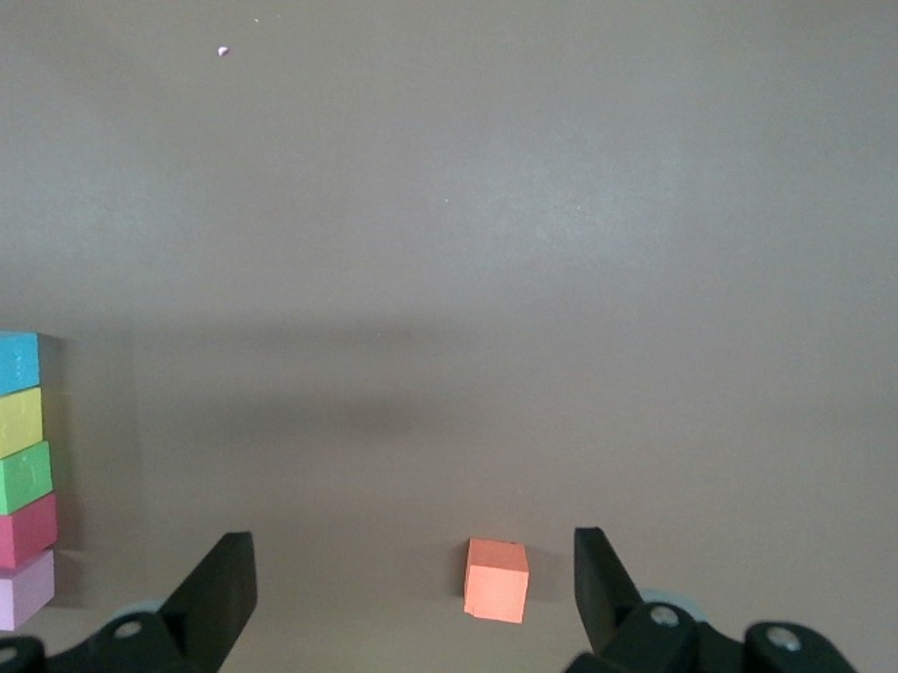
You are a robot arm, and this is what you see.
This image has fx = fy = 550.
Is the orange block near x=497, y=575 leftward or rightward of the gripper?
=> right
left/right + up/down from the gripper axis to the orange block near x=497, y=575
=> right 61mm / down 232mm
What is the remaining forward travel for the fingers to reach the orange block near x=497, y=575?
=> 375mm
